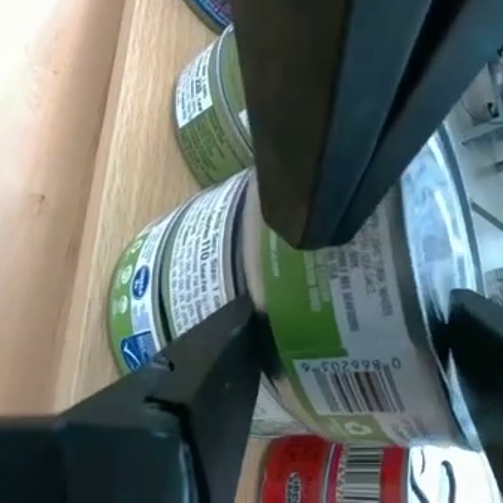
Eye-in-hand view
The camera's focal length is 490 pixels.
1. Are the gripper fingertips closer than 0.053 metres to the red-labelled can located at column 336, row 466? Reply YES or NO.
NO
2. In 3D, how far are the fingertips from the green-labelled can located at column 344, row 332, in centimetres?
The gap from the gripper tips to the green-labelled can located at column 344, row 332 is around 1.7 centimetres.
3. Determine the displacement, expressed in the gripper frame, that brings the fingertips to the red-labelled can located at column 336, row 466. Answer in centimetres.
The TCP reaches the red-labelled can located at column 336, row 466 after a tool-frame translation of 0.1 centimetres right, 7.1 centimetres down and 2.5 centimetres forward.
